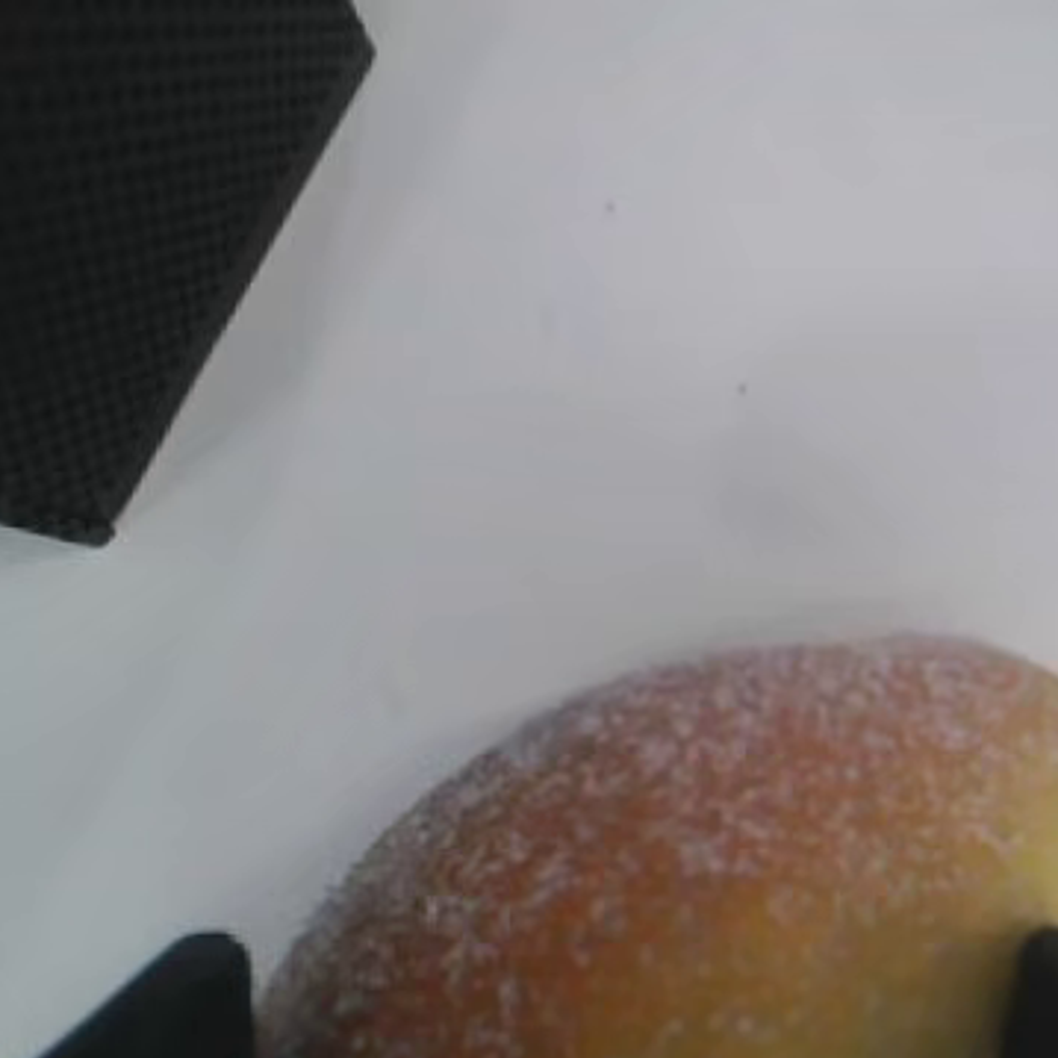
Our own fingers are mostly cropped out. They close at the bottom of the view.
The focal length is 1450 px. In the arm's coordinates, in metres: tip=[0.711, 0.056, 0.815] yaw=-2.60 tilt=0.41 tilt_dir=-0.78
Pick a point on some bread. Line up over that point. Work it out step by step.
Bread: at (635, 1038)
Going straight down, the gripper lands at: (632, 1041)
Gap right in the picture ~ 0.001 m
Gap up in the picture ~ 0.003 m
Picture right, in the arm's axes = (cos(yaw), sin(yaw)) = (cos(-2.60), sin(-2.60)) = (-0.857, -0.516)
Picture up, in the arm's axes = (-sin(yaw), cos(yaw)) = (0.516, -0.857)
Move = gap right * picture right + gap up * picture up = 0.001 * (-0.857, -0.516) + 0.003 * (0.516, -0.857) = (0.001, -0.003) m
Target = tip + move = (0.711, 0.056) + (0.001, -0.003) = (0.712, 0.053) m
Length of the move = sqrt(0.001**2 + (-0.003)**2) = 0.003 m
Lined up before the move (within 0.02 m)? 0.003 < 0.02, so yes
